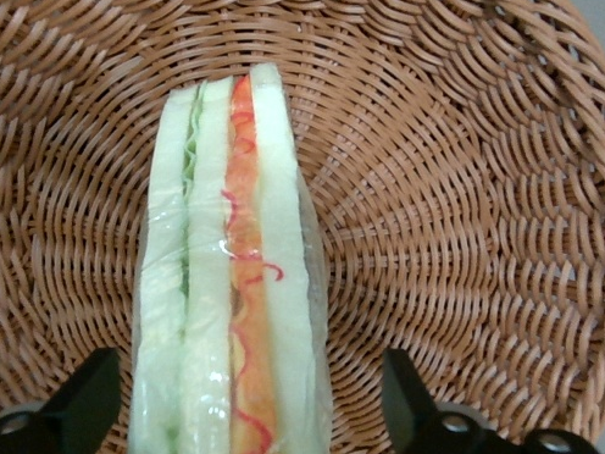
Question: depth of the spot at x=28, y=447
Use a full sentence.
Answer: Measured from the camera, the spot at x=28, y=447 is 100 millimeters away.

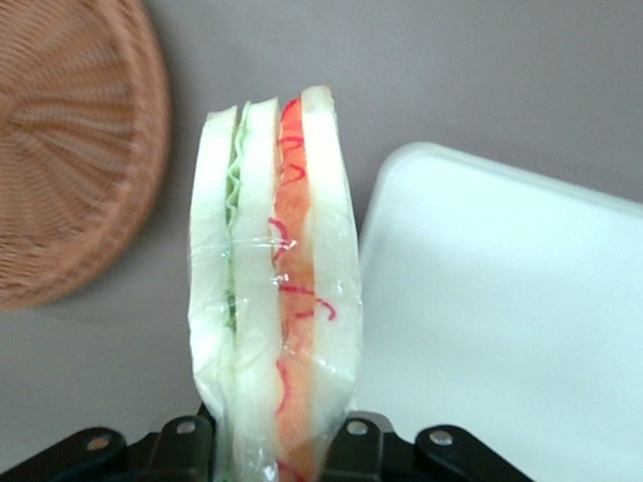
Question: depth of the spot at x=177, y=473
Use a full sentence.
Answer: Measured from the camera, the spot at x=177, y=473 is 94 millimeters away.

